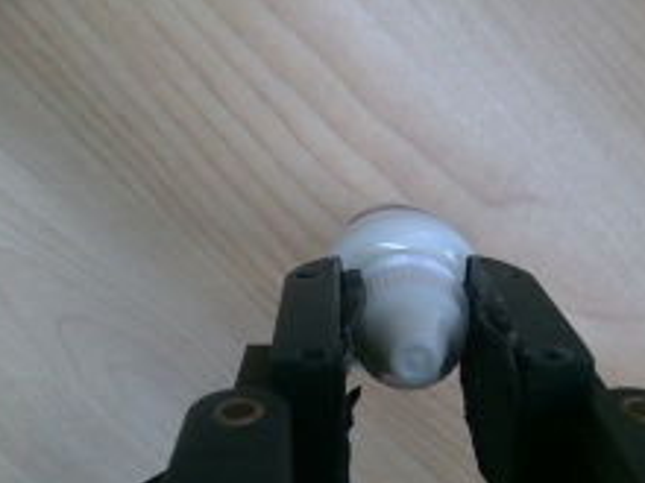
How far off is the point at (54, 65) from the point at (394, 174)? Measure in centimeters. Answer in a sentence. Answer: It comes to 10.1cm.
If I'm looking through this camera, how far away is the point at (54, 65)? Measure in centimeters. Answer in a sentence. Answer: The camera is 18.7cm from the point at (54, 65).
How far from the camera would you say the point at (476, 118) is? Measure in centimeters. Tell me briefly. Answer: Around 18.5cm.
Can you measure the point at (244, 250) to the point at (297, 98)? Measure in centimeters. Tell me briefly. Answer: Roughly 4.7cm.
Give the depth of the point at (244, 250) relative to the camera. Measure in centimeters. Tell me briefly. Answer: About 19.1cm from the camera.
